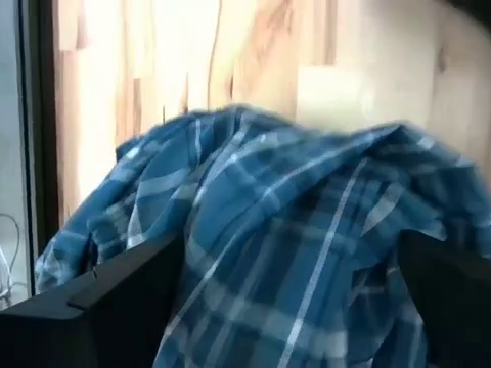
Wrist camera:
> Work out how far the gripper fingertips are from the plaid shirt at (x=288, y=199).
1.8 cm.
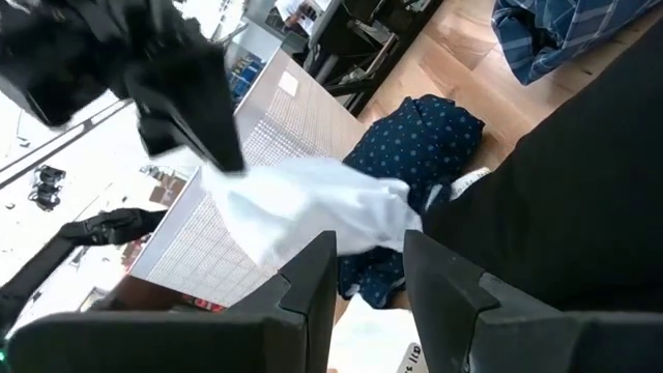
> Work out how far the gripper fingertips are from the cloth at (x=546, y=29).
24.9 cm.
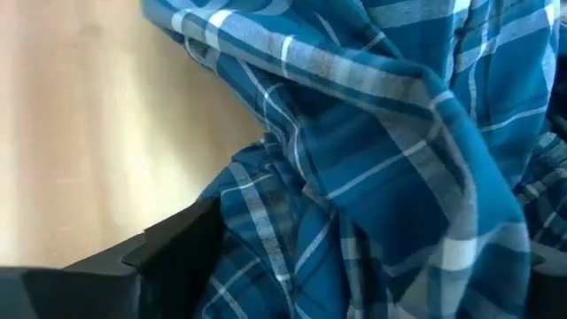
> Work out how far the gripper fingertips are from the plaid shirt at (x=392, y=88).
5.6 cm.
